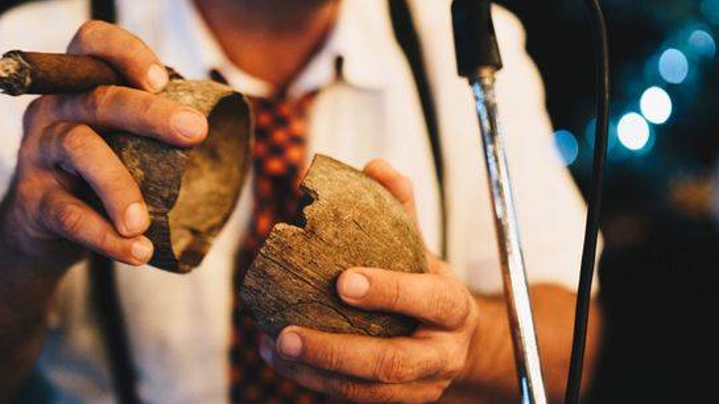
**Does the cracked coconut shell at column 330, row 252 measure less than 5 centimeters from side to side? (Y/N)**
N

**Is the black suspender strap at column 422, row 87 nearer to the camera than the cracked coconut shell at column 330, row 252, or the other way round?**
the cracked coconut shell

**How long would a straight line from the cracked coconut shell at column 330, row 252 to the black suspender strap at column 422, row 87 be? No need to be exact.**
31 centimeters

